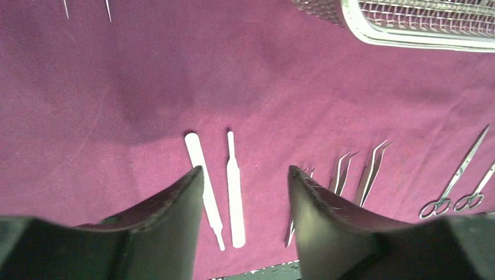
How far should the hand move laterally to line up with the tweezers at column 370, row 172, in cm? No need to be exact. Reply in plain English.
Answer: To line the gripper up with the tweezers at column 370, row 172, it needs to move 12 centimetres to the right.
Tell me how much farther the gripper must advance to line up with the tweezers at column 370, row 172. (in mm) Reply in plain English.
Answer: For the fingertips to be even with the tweezers at column 370, row 172, the arm must advance 46 millimetres.
